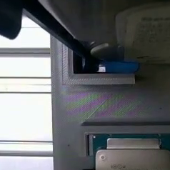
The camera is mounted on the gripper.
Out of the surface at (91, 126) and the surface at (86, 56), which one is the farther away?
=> The surface at (91, 126) is the farther one.
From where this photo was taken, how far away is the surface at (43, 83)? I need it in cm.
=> 17.2 cm, roughly.
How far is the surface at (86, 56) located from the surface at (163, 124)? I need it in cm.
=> Roughly 6.4 cm.
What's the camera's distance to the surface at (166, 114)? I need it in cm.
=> The surface at (166, 114) sits about 15.7 cm away.
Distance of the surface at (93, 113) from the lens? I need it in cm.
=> 16.1 cm.
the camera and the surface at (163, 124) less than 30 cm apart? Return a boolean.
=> true
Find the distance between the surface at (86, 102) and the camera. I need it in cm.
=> The depth is 16.2 cm.
